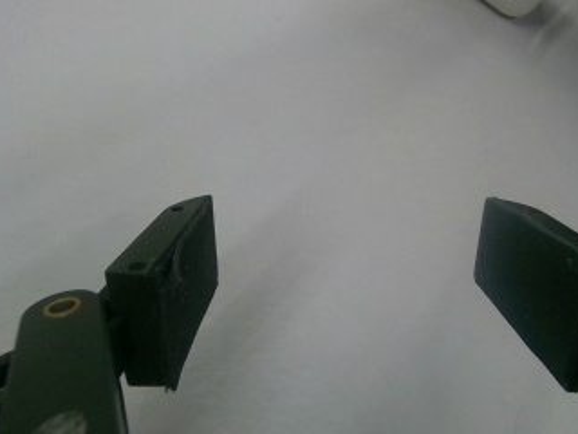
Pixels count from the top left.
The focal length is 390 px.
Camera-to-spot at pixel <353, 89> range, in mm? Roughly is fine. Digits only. 222
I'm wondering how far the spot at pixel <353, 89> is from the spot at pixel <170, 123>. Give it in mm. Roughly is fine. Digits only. 104
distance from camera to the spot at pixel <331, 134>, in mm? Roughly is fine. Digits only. 202
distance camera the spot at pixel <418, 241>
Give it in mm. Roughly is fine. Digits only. 184
